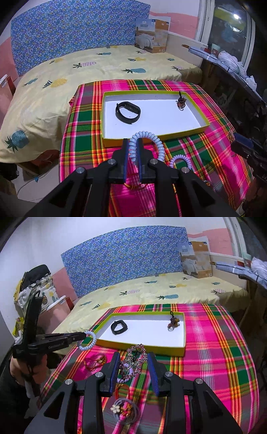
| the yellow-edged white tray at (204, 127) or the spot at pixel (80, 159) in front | the spot at pixel (80, 159) |
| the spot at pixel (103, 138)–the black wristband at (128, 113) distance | 4.4 inches |
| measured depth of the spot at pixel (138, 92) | 11.6 inches |
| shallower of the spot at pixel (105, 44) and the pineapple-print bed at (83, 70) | the pineapple-print bed at (83, 70) |
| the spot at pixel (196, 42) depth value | 33.6 inches |
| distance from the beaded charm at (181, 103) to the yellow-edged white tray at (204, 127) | 4.5 inches |
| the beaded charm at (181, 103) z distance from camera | 12.0 inches |
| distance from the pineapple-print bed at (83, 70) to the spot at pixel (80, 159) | 25.4 inches |
